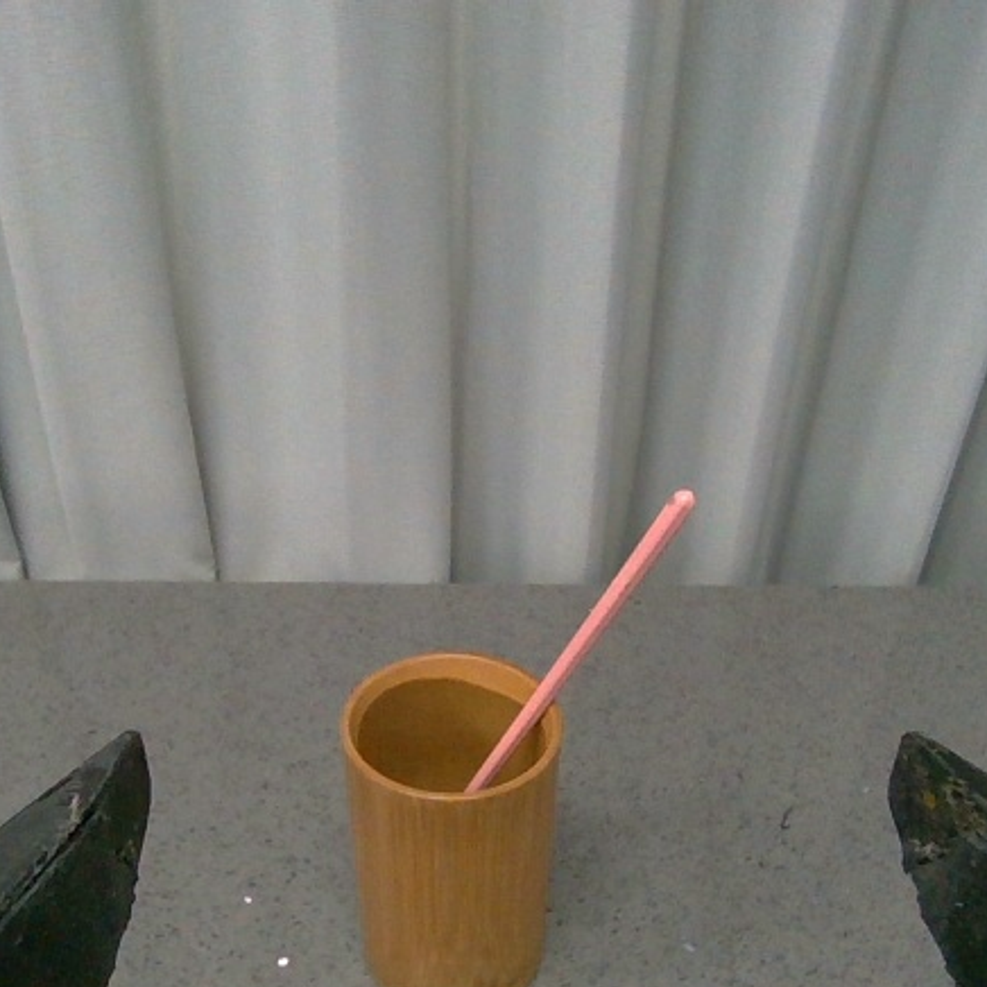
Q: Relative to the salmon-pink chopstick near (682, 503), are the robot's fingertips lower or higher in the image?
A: lower
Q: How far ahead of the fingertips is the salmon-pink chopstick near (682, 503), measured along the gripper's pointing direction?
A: 19.6 cm
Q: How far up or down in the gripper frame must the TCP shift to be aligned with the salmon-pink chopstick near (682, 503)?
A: 6.7 cm down
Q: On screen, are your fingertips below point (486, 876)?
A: no
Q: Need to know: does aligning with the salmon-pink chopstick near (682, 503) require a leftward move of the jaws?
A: no
